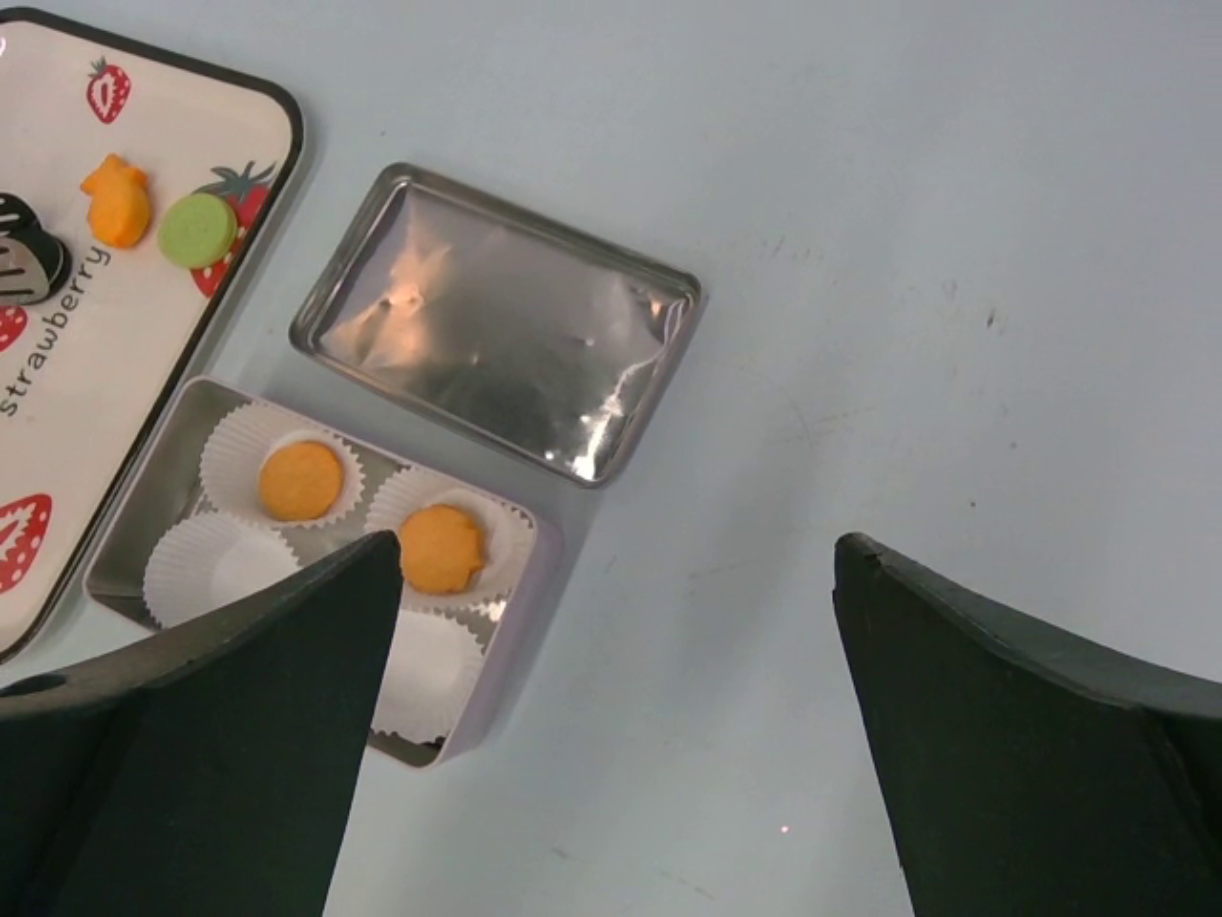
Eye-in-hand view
(1) Report x, y, z in inches for the green disc, relative to the camera, with axes x forward, y left, z up.
Solution: 16.2, 9.3, 5.0
(2) Give me the signed offset of the orange cookie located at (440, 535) from the camera along each of the axes x forward, y left, z up, in inches.
Solution: 13.5, 3.2, -1.3
